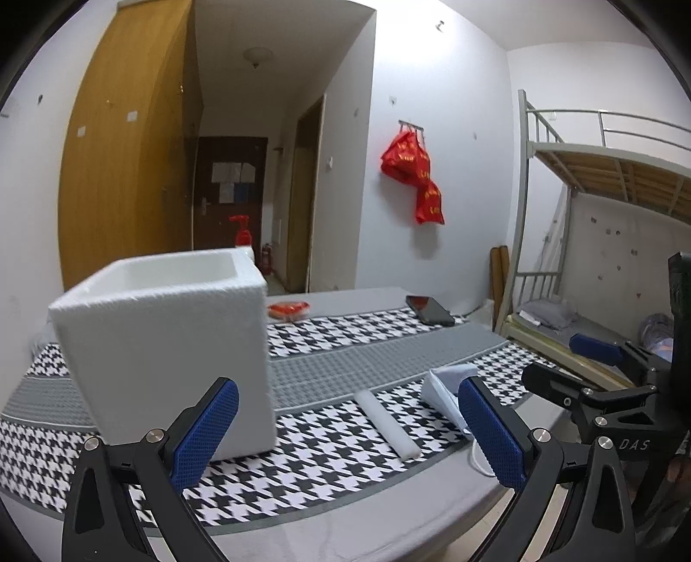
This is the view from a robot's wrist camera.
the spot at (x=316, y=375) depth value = 0.35 m
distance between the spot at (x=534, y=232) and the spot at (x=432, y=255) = 1.13 m
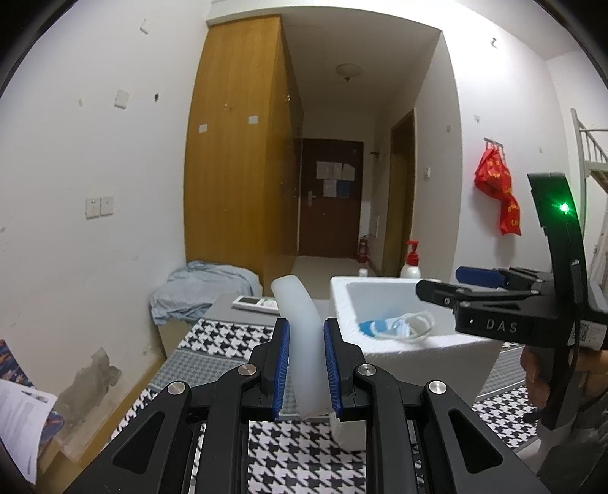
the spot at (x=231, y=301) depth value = 0.60 m
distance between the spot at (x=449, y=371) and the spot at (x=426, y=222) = 1.89 m
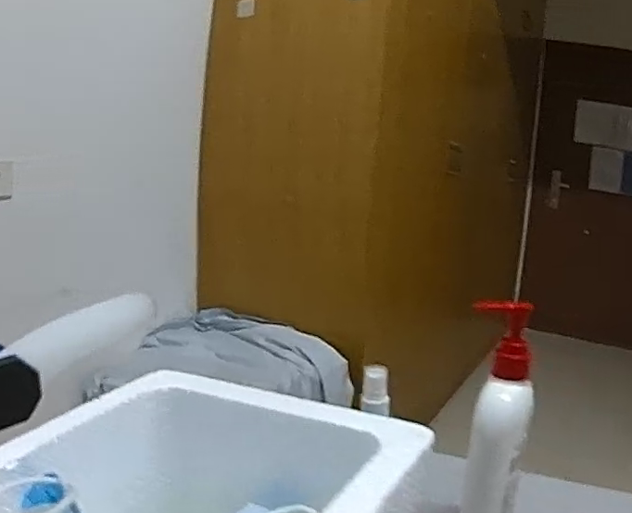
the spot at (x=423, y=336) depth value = 2.07 m
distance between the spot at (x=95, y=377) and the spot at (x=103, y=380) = 0.04 m
